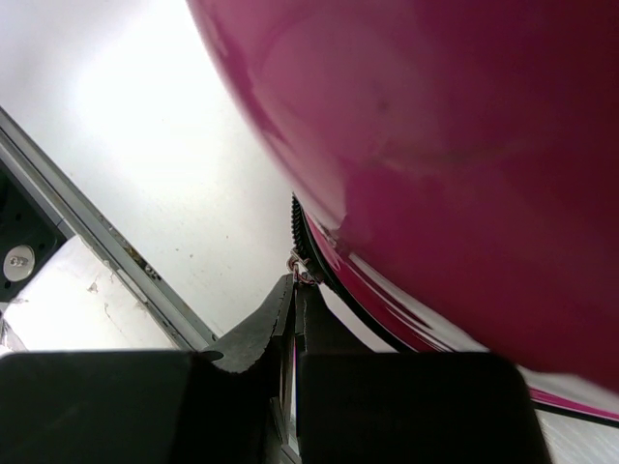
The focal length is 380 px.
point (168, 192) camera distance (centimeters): 29.5
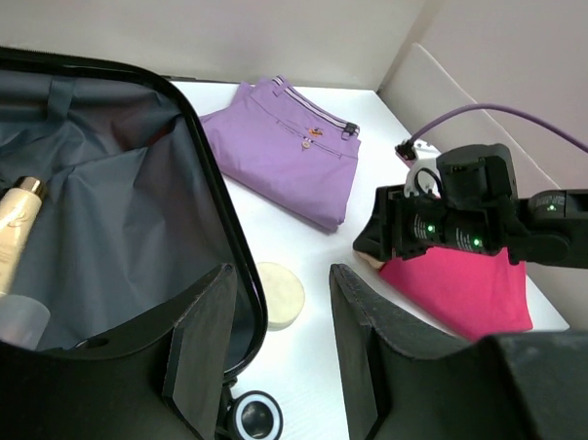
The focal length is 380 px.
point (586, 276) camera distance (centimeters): 71.3
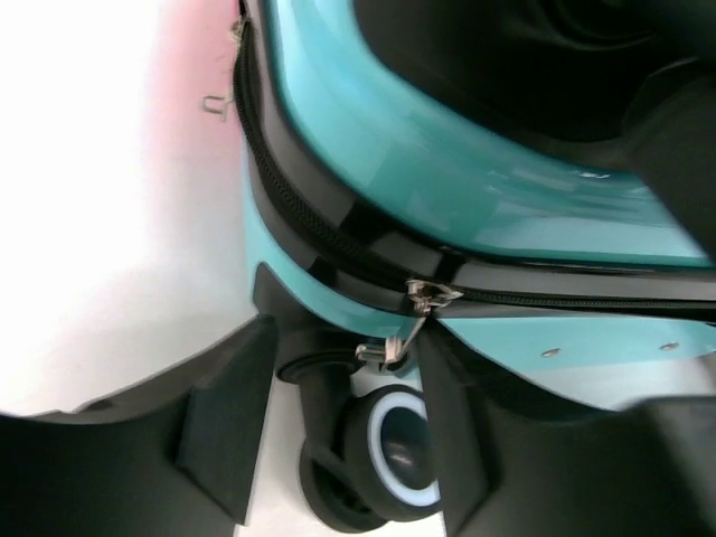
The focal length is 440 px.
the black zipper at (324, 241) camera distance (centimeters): 12.5
